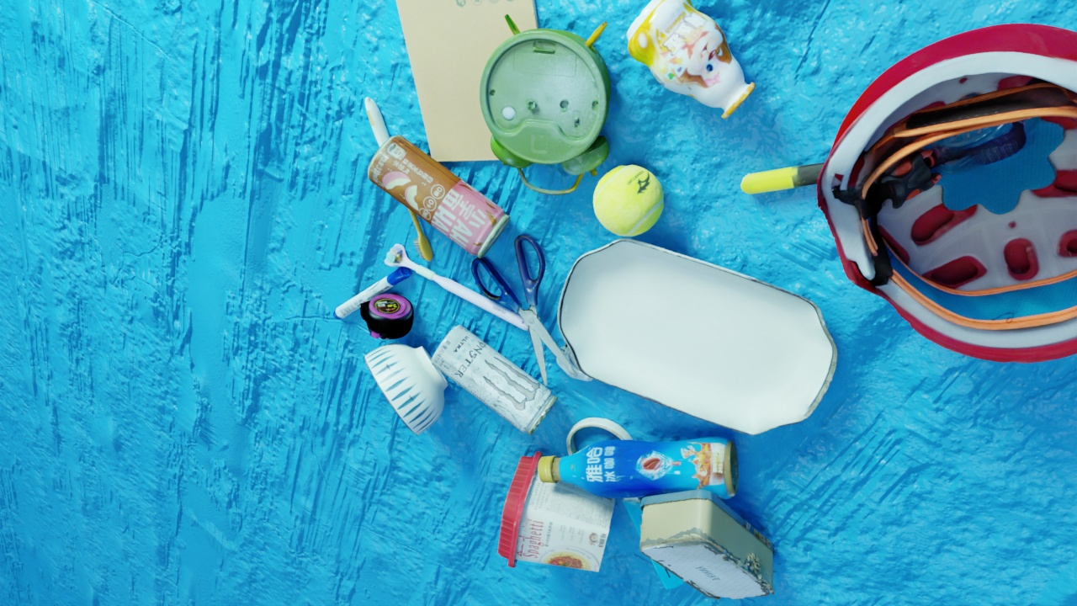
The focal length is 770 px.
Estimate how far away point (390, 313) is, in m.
0.906
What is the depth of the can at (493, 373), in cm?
89.8
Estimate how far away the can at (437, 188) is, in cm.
80.2
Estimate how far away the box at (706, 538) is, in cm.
82.9
